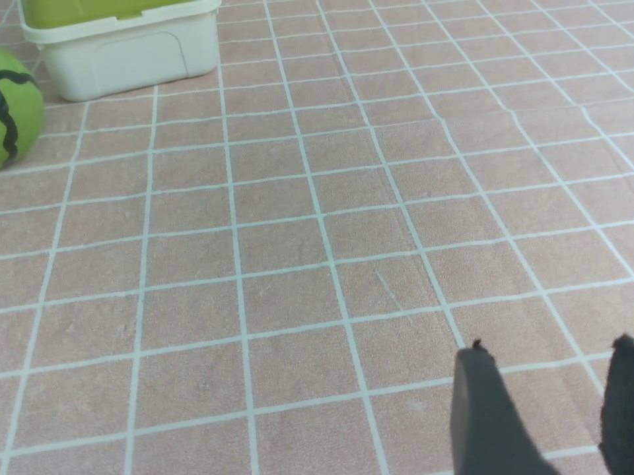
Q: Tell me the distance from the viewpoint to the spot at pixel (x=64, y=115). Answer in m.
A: 0.408 m, roughly.
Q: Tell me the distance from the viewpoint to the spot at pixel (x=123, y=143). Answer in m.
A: 0.381 m, roughly.
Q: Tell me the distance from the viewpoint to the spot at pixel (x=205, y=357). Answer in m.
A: 0.254 m, roughly.
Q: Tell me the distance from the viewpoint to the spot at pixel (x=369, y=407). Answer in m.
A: 0.234 m, roughly.
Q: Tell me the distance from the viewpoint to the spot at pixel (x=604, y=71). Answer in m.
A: 0.438 m, roughly.
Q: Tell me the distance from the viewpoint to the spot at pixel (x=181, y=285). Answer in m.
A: 0.286 m, roughly.
